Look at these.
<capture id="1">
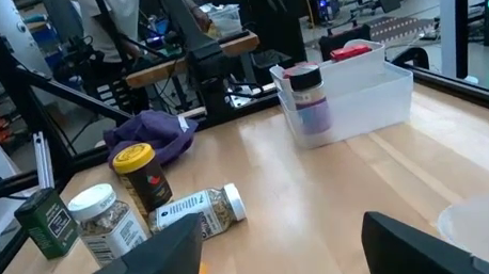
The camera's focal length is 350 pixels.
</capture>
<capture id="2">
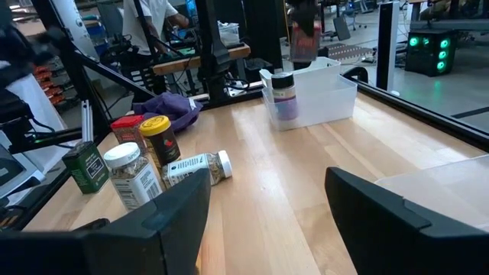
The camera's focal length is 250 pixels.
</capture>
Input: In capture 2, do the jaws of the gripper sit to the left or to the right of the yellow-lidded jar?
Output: right
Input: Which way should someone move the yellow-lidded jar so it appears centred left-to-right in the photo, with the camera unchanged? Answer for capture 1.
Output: right
